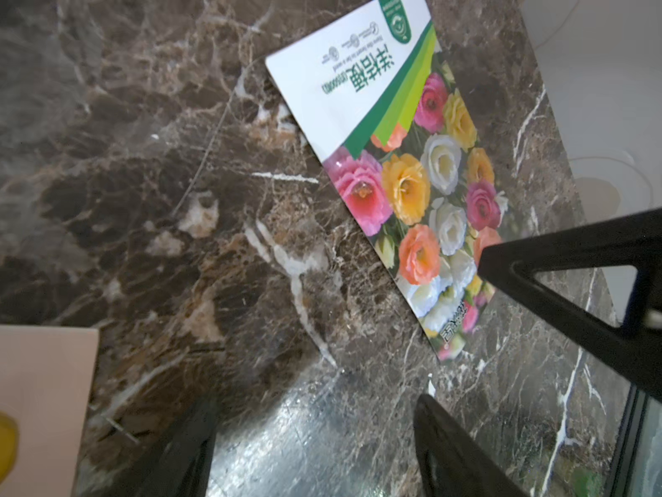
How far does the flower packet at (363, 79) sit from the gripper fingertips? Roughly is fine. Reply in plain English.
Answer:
The fingertips are 14 centimetres from the flower packet at (363, 79).
